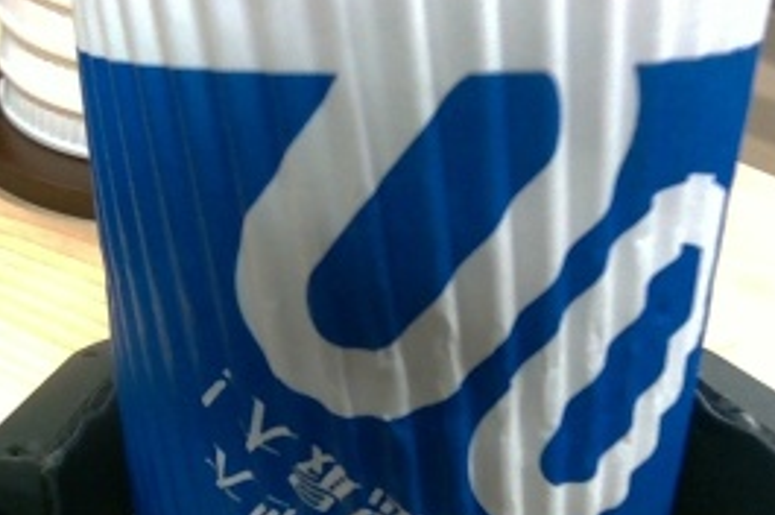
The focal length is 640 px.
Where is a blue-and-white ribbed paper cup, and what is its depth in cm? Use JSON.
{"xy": [413, 168], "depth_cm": 4.3}
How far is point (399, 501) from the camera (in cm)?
5.3
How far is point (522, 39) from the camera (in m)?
0.040
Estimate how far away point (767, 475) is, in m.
0.066
